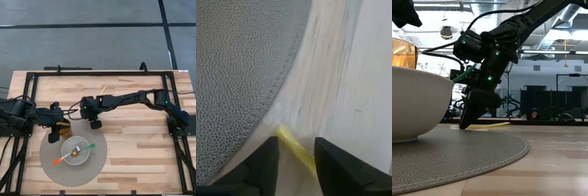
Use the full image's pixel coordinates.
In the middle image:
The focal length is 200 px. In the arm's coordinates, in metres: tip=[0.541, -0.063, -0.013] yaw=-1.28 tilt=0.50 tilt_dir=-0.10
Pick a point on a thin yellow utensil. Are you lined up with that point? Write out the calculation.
Thin yellow utensil: pixel (292, 146)
Going straight down, the gripper lands at: (295, 144)
Offset right in the picture: about -0.001 m
Offset up in the picture: about -0.001 m
Picture right, in the arm's axes = (cos(yaw), sin(yaw)) = (cos(-1.28), sin(-1.28)) = (0.287, -0.958)
Picture up, in the arm's axes = (-sin(yaw), cos(yaw)) = (0.958, 0.287)
Move = offset right * picture right + offset up * picture up = -0.001 * (0.287, -0.958) + (-0.001) * (0.958, 0.287) = (-0.001, 0.001) m
Goal = tip + move = (0.541, -0.063) + (-0.001, 0.001) = (0.540, -0.062) m
Distance to move = sqrt((-0.001)^2 + 0.001^2) = 0.001 m
Lined up (within 0.02 m)? 0.001 < 0.02, so yes
